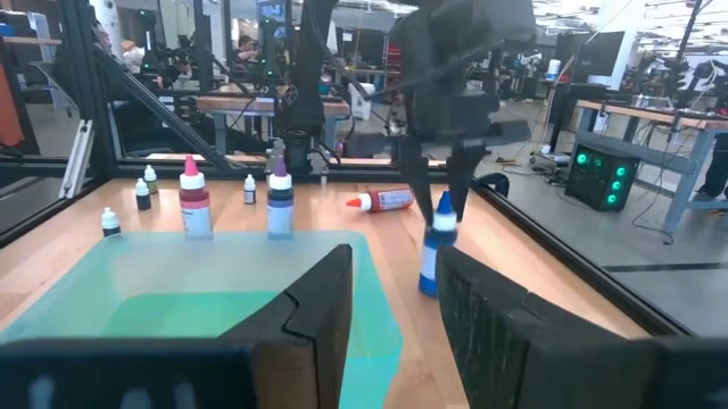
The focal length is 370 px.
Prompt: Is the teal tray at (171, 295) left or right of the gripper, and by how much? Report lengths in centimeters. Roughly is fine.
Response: 21 cm left.

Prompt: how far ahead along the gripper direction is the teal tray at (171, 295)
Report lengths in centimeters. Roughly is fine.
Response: 23 cm.

